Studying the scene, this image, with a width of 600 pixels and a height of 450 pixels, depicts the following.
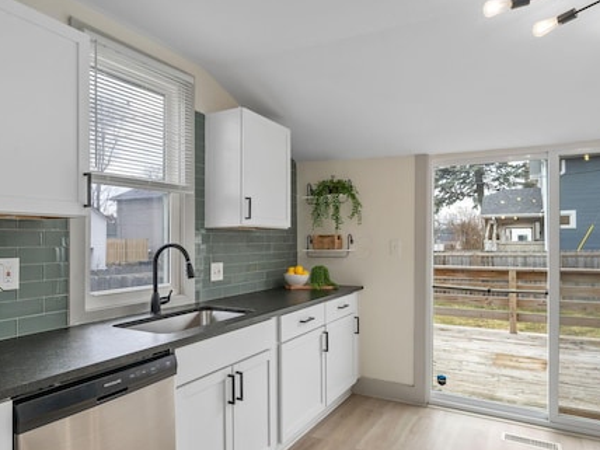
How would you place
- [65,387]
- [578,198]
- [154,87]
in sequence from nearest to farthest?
[65,387] < [154,87] < [578,198]

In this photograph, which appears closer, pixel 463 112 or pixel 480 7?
pixel 480 7

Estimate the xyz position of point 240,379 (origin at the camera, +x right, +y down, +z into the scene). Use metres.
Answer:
(-0.29, 0.75, 2.15)

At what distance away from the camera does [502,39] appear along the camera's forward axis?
93.6 inches

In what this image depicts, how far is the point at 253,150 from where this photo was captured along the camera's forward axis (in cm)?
288

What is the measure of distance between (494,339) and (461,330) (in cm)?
24

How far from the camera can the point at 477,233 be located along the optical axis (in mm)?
3543

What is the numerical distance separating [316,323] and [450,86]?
1693 millimetres

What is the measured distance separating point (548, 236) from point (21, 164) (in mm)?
3257

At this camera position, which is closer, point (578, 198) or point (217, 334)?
point (217, 334)

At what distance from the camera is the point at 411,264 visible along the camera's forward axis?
141 inches

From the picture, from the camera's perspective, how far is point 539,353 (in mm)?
3410

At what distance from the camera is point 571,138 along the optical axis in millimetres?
3123

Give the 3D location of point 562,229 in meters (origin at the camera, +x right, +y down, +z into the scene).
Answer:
(1.85, 0.04, 3.25)

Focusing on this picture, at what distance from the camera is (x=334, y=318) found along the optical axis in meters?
3.26

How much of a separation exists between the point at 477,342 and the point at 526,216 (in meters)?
1.05

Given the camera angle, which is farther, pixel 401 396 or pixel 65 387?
pixel 401 396

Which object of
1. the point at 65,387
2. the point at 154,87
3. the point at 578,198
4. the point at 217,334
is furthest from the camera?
the point at 578,198

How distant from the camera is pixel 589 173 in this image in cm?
320

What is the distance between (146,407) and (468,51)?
233 centimetres

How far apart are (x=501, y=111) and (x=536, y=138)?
45cm

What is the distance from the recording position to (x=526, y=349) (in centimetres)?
346

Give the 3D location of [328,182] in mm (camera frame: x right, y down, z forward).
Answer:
(236, -348, 3791)
